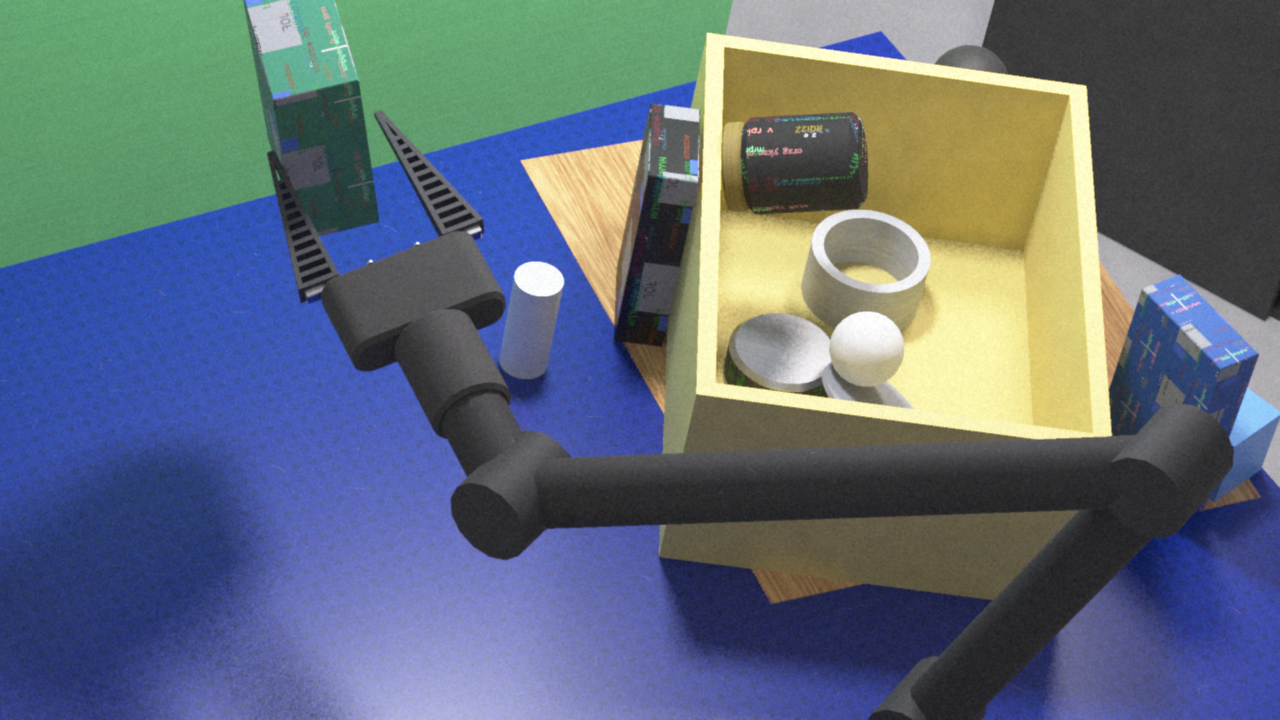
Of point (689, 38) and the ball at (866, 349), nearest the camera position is the ball at (866, 349).
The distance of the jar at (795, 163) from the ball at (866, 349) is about 0.15 metres.
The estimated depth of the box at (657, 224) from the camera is 3.12 metres.
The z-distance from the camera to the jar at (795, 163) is 3.10 metres.
